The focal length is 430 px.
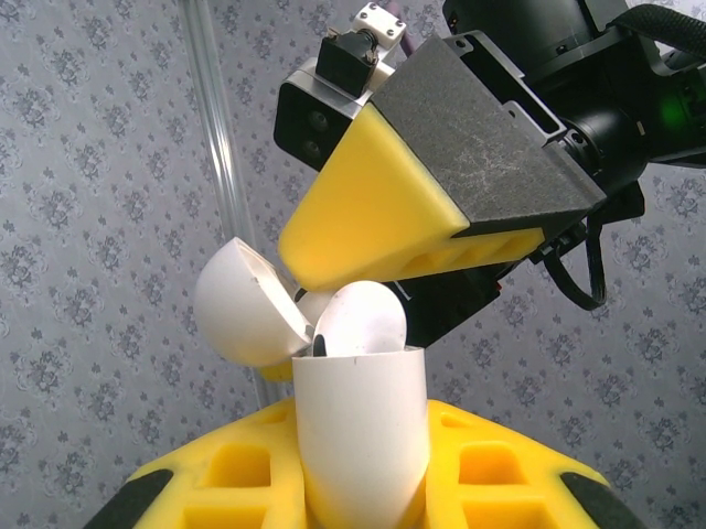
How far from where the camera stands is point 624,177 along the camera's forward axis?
19.5 cm

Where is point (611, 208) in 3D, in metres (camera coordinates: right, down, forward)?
(0.130, -0.028, 0.214)

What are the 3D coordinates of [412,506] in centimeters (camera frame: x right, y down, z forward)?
(0.9, 3.5, 6.3)

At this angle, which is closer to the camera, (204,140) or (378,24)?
(378,24)

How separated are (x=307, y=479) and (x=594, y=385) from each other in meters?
0.700

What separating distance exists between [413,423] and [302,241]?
0.041m

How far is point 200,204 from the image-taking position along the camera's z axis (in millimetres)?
773

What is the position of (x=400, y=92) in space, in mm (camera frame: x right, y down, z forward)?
(11, -38, 94)

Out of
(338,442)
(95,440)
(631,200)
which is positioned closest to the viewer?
(338,442)

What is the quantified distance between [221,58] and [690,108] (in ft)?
2.654

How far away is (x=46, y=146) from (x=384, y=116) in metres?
0.614

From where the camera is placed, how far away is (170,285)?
69.5cm

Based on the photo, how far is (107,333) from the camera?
23.17 inches

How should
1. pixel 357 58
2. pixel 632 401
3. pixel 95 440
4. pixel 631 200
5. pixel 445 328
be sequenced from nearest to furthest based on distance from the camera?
1. pixel 357 58
2. pixel 445 328
3. pixel 631 200
4. pixel 95 440
5. pixel 632 401

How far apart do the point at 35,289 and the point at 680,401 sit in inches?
33.77

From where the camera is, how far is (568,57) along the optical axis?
18.3cm

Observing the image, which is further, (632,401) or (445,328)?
(632,401)

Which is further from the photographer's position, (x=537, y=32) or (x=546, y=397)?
(x=546, y=397)

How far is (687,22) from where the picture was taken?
16.8 centimetres

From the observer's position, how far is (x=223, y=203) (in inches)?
32.24

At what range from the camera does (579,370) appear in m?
0.646

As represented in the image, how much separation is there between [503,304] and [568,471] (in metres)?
0.648

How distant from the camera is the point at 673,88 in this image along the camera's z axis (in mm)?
173
